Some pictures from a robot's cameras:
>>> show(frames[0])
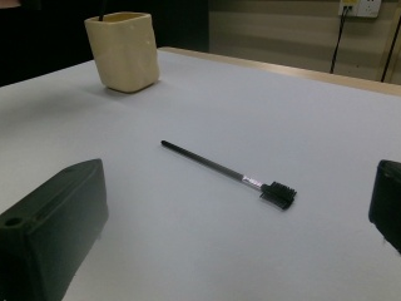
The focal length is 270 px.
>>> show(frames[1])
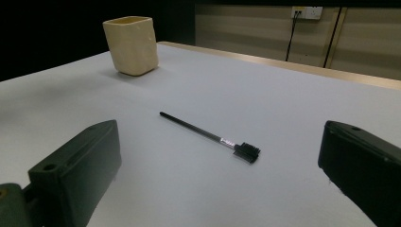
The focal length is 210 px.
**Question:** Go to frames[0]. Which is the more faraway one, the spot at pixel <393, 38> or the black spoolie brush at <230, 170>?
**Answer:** spot at pixel <393, 38>

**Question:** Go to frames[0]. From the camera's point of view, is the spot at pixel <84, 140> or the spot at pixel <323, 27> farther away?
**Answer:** spot at pixel <323, 27>

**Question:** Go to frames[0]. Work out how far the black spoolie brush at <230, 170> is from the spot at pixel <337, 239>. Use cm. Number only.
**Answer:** 11.0

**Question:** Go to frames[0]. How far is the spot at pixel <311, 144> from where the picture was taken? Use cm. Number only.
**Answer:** 29.2

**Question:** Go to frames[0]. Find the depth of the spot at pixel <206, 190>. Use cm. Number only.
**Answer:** 24.7

